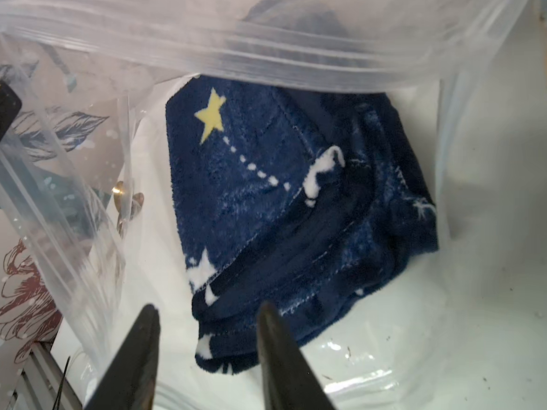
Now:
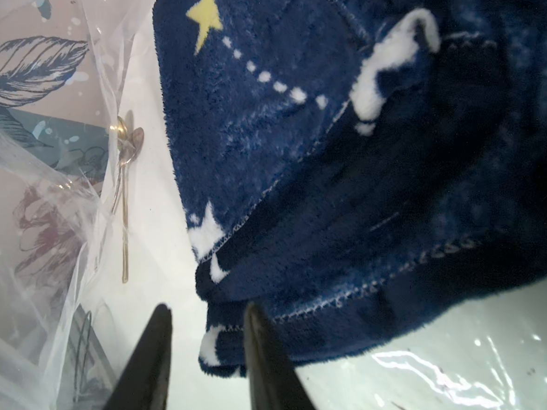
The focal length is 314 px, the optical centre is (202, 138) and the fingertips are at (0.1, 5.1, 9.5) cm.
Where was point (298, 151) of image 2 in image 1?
[271, 215]
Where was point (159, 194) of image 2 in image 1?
[154, 246]
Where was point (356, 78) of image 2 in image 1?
[306, 175]
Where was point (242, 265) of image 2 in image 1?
[229, 291]
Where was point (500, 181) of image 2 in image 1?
[370, 232]
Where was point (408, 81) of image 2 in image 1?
[331, 179]
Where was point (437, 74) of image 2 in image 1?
[344, 177]
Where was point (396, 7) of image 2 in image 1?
[327, 141]
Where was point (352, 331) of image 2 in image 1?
[300, 326]
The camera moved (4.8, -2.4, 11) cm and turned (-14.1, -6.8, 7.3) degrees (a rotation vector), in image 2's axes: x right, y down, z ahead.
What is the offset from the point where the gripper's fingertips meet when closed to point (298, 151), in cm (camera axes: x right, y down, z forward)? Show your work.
Same point in image 1: (271, 215)
Lens distortion: small, but non-square pixels can throw off triangulation
Estimated depth ≈ 18.4 cm
Right of the camera = (x − centre x) × depth / focal length = (298 − 202) × 18.4 / 314 = 5.6 cm
Down from the camera = (y − centre y) × depth / focal length = (151 − 138) × 18.4 / 314 = 0.8 cm
From the fingertips = (right, down, depth) − fingertips = (5.6, 0.8, 18.4) − (0.1, 5.1, 9.5) = (5.5, -4.3, 8.9) cm
Between the fingers? no
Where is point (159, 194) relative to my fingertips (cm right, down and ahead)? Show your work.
Same point in image 1: (154, 246)
Lens distortion: small
Without the rotation = (154, 246) rotated by (14.1, 6.8, -7.3) degrees = (202, 167)
Parallax in x = 202 − 159 = 43 px
Pixels from centre = 202 − 202 = 0 px
Depth = (focal length × move right − pixels from centre × move ahead) / parallax = (314 × 4.8 − 0 × 11) / 43 = (1507.2 − 0) / 43 = 1507.2 / 43 = 35.1 cm
Right of the camera ≈ -4.8 cm
Down from the camera ≈ 5.9 cm
From the fingertips = (right, down, depth) − fingertips = (-4.8, 5.9, 35.1) − (0.1, 5.1, 9.5) = (-4.9, 0.8, 25.6) cm
Between the fingers? no
